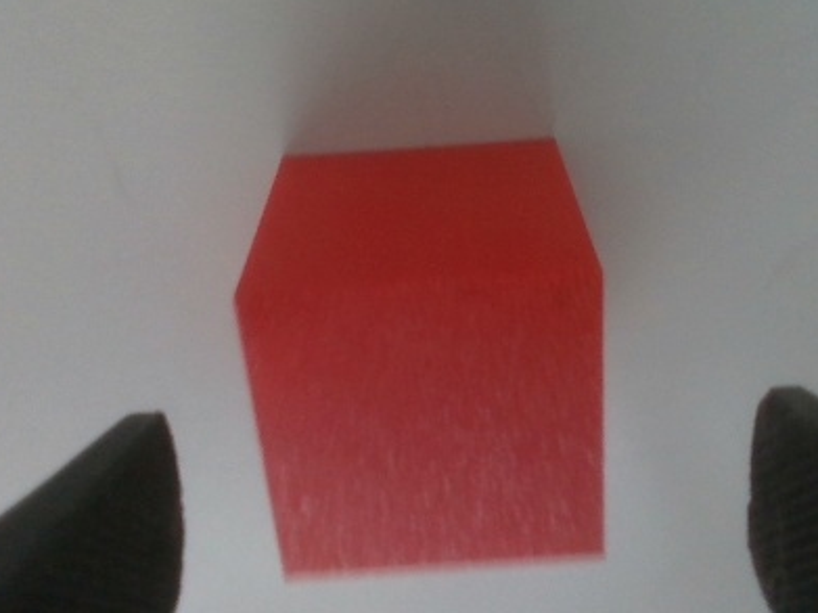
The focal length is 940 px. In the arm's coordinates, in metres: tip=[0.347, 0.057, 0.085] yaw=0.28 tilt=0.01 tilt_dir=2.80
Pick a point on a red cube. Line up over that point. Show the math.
Red cube: at (425, 358)
Going straight down, the gripper lands at: (479, 429)
Error right in the image ≈ -0.007 m
Error up in the image ≈ 0.011 m
Image right, in the arm's axes = (cos(yaw), sin(yaw)) = (cos(0.28), sin(0.28)) = (0.961, 0.276)
Image up, in the arm's axes = (-sin(yaw), cos(yaw)) = (-0.276, 0.961)
Move = error right × image right + error up × image up = -0.007 × (0.961, 0.276) + 0.011 × (-0.276, 0.961) = (-0.010, 0.009) m
New position = tip + move = (0.347, 0.057) + (-0.010, 0.009) = (0.337, 0.066) m
Distance to move = √((-0.010)² + 0.009²) = 0.013 m
Lined up already (within 0.02 m)? 0.013 < 0.02, so yes
